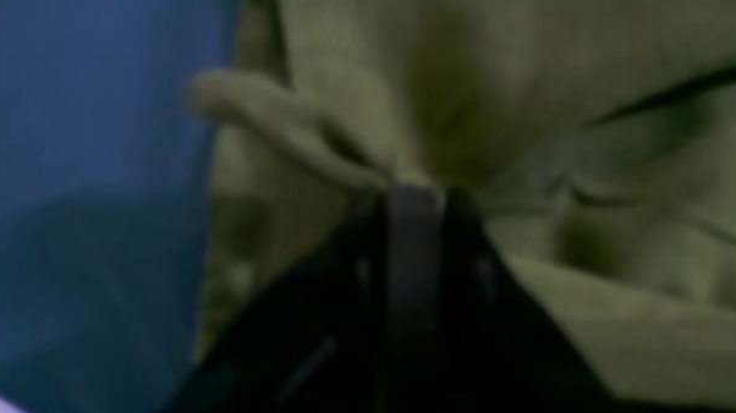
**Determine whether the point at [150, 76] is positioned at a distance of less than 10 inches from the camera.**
yes

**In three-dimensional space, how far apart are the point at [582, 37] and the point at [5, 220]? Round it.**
6 inches

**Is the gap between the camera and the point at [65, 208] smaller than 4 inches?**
no

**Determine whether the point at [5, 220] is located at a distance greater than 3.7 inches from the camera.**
yes

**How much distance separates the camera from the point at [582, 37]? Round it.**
6 inches

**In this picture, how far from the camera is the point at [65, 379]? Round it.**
7 inches

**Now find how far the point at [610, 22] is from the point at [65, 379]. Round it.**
6 inches

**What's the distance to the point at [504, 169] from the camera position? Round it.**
6 inches

